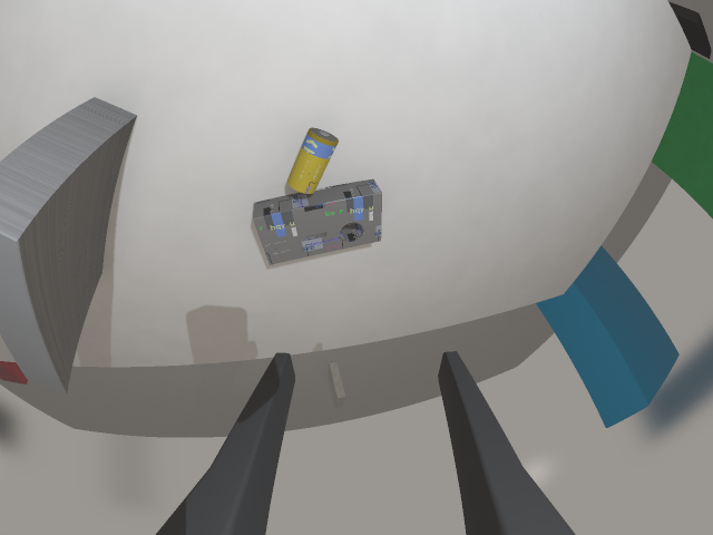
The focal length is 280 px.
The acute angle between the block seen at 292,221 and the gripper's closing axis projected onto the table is 1 deg.
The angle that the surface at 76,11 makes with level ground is 0 deg.
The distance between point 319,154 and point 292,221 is 6.6 cm.
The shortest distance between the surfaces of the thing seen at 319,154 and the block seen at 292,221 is 0.8 cm.
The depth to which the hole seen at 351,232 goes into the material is 2.0 cm.
